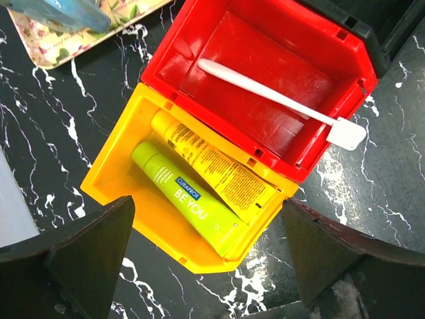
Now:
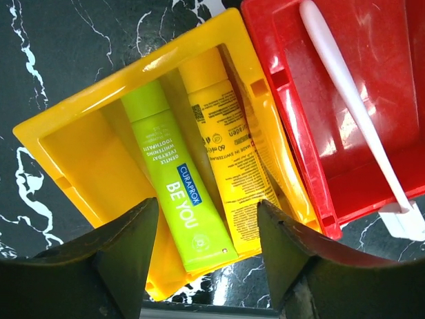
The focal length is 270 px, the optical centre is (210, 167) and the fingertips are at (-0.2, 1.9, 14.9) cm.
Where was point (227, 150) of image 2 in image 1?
[195, 154]
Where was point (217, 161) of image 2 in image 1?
[194, 164]
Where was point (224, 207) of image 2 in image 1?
[216, 191]
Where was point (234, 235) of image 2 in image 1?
[235, 209]
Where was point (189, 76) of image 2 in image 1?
[157, 128]
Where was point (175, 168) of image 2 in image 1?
[174, 181]
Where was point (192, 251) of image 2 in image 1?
[214, 236]
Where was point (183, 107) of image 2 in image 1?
[166, 147]
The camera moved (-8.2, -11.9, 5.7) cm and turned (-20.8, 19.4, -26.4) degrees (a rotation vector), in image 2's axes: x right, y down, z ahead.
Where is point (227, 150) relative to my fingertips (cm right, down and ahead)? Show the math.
Same point in image 1: (195, 154)
Lens distortion: small
Corrected for the turn = (195, 154) rotated by (20.8, -19.4, 26.4) degrees = (128, 17)
Disparity in y = 17 - 150 = -133 px
Pixels from centre = 17 - 167 = -150 px
Depth = (focal length × move down - pixels from centre × move ahead) / disparity = (270 × (-11.9) - (-150) × 5.7) / (-133) = (-3213 - (-855)) / (-133) = -2358 / (-133) = 17.7 cm
Right of the camera = (x - centre x) × depth / focal length = (227 - 210) × 17.7 / 270 = 1.1 cm
Down from the camera = (y - centre y) × depth / focal length = (150 - 167) × 17.7 / 270 = -1.1 cm
Offset = (right, down, depth) - fingertips = (1.1, -1.1, 17.7) - (-0.2, 1.9, 14.9) = (1.3, -3.0, 2.8) cm
Would closing now pinch that exact spot? no
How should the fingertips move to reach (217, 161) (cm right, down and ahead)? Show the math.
Same point in image 1: (194, 164)
Lens distortion: small
Corrected for the turn = (194, 164) rotated by (20.8, -19.4, 26.4) degrees = (122, 27)
Disparity in y = 27 - 161 = -134 px
Pixels from centre = 27 - 167 = -140 px
Depth = (focal length × move down - pixels from centre × move ahead) / disparity = (270 × (-11.9) - (-140) × 5.7) / (-134) = (-3213 - (-798)) / (-134) = -2415 / (-134) = 18.0 cm
Right of the camera = (x - centre x) × depth / focal length = (217 - 210) × 18.0 / 270 = 0.5 cm
Down from the camera = (y - centre y) × depth / focal length = (161 - 167) × 18.0 / 270 = -0.4 cm
Offset = (right, down, depth) - fingertips = (0.5, -0.4, 18.0) - (-0.2, 1.9, 14.9) = (0.7, -2.3, 3.1) cm
Would closing now pinch that exact spot? no
